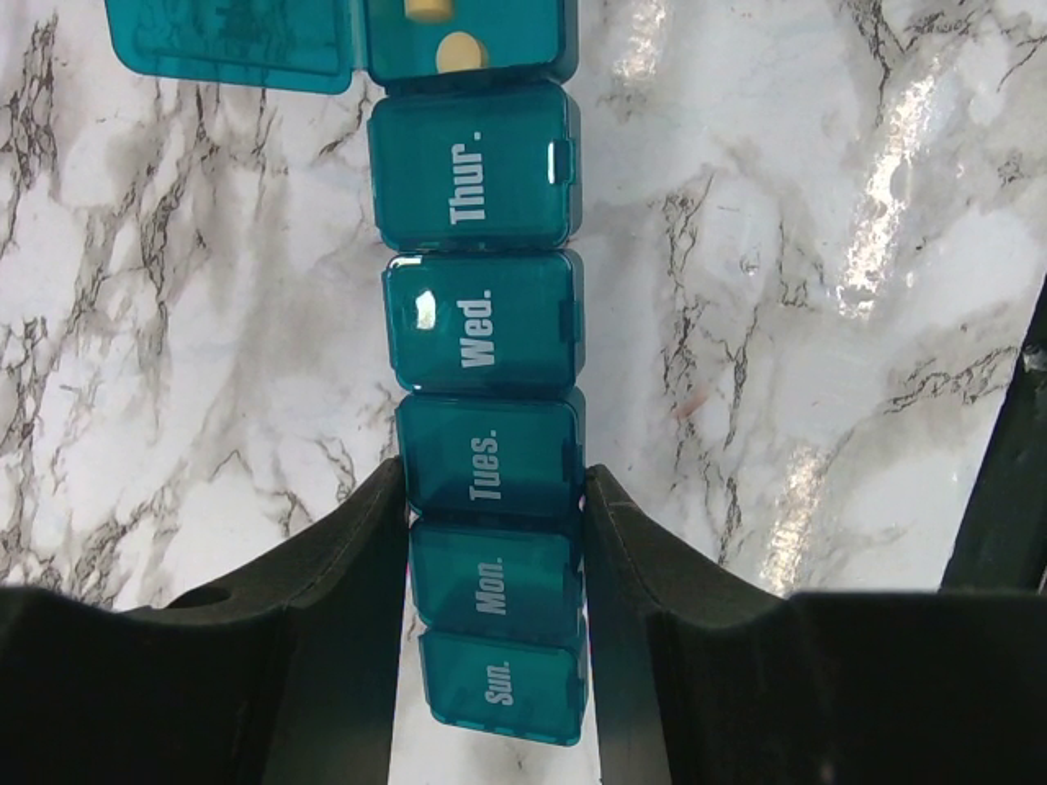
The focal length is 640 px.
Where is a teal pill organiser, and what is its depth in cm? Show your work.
Location: (481, 326)
Edge pixels: (388, 328), (582, 322)
Size in pixels = sqrt((582 - 388)**2 + (328 - 322)**2) = 194 px
True size ~ 3.9 cm
Distance from the camera = focal length * true size / size in pixels = 640 * 3.9 / 194 = 12.9 cm
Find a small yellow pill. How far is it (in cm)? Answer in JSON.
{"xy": [460, 53], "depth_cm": 11.1}
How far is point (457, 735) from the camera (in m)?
0.234
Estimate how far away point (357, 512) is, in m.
0.110
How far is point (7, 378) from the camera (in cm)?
26.6
